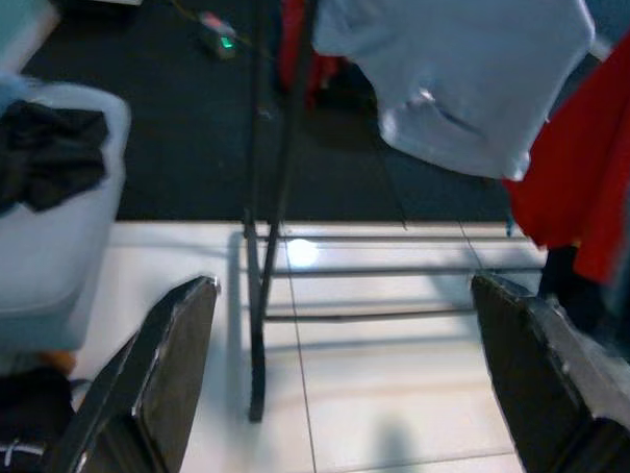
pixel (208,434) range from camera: 843 millimeters
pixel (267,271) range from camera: 730 millimeters
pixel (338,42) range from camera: 500 millimeters
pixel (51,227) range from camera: 671 millimeters
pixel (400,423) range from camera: 912 millimeters
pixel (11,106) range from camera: 696 millimeters
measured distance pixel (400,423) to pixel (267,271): 473 millimeters
